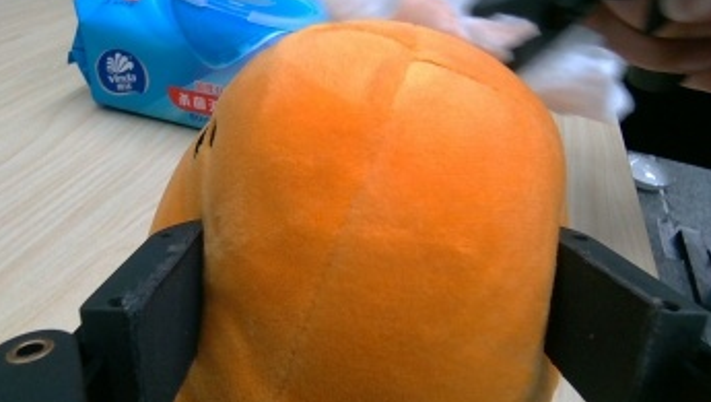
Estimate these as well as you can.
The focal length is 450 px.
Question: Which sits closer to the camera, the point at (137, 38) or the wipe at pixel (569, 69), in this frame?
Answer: the wipe at pixel (569, 69)

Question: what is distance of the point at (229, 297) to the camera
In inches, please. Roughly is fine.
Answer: 3 in

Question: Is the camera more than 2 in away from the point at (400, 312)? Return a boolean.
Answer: true

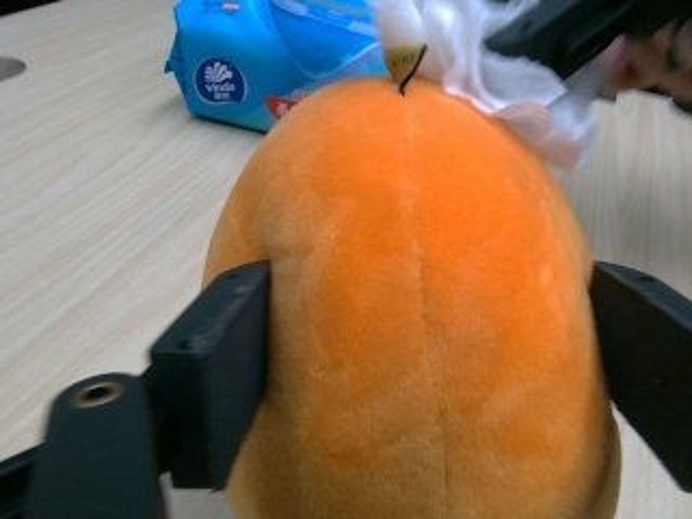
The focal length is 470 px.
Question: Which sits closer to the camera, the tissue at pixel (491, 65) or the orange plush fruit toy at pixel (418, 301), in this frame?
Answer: the orange plush fruit toy

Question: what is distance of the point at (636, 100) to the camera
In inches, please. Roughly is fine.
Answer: 15 in

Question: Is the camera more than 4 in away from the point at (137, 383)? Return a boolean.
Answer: false

